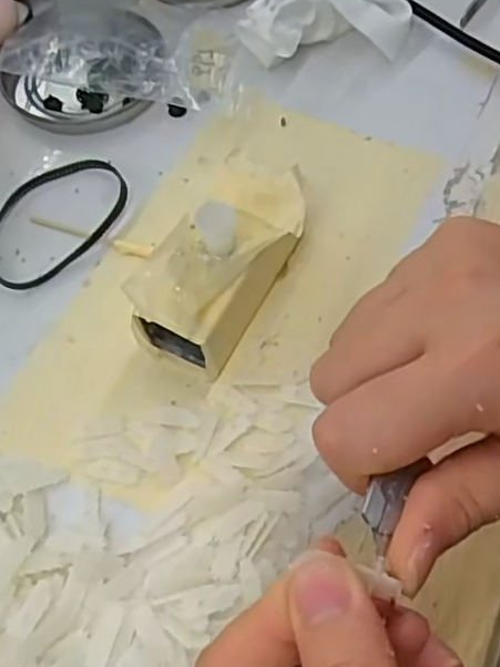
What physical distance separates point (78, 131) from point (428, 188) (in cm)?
16.6

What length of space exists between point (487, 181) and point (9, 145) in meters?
0.221

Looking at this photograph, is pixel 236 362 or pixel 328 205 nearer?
pixel 236 362

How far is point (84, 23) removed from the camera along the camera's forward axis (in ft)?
1.177

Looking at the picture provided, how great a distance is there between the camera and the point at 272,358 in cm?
27.5

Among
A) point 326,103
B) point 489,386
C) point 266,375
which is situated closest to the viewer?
point 489,386

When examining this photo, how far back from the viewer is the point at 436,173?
1.015 ft

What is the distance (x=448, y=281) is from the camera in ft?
0.592

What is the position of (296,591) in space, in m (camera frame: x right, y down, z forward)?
(0.011, 0.058, 0.160)

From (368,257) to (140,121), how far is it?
0.128 metres

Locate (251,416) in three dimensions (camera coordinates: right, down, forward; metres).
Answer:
(0.001, 0.030, 0.261)

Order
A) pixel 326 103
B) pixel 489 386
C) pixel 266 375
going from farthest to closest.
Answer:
pixel 326 103 > pixel 266 375 > pixel 489 386

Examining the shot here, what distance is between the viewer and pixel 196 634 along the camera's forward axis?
22.6cm

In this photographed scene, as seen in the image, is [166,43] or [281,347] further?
[166,43]

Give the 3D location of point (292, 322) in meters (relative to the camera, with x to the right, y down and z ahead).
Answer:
(0.018, -0.004, 0.282)

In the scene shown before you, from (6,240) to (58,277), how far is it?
0.106 ft

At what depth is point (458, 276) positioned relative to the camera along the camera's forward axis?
0.591ft

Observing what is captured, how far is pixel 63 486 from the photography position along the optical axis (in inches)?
10.23

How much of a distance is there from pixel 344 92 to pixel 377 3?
0.050 m

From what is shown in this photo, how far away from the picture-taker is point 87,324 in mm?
291

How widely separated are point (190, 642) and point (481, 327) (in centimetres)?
13.7

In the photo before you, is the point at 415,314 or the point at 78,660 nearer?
the point at 415,314

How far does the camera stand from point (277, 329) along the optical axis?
0.281 m
